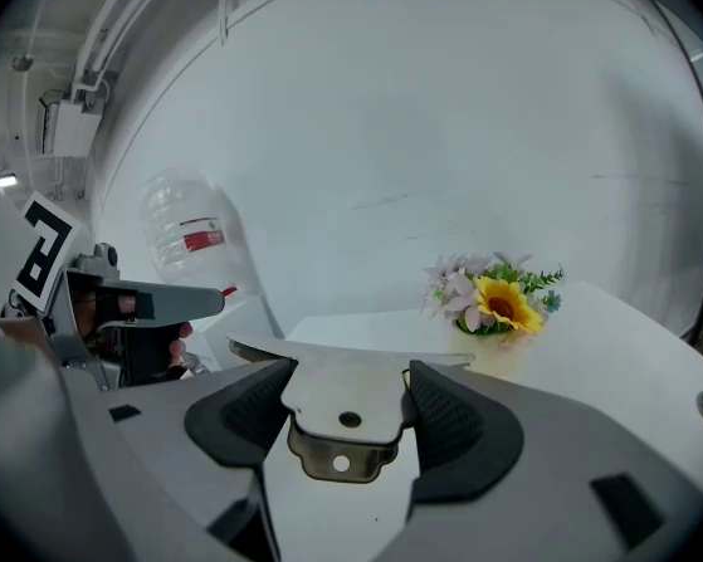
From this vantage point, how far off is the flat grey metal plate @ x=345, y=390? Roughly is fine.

Approximately 8cm

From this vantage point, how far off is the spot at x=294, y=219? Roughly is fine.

Approximately 59cm

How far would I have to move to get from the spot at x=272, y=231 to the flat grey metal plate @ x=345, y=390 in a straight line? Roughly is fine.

Approximately 65cm

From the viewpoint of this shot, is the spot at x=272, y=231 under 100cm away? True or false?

True

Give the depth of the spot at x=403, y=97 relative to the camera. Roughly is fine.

Approximately 39cm

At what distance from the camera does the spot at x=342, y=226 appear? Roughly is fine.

Approximately 56cm

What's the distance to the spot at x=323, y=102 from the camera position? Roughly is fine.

Approximately 44cm

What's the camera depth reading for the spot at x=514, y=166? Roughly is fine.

Approximately 37cm

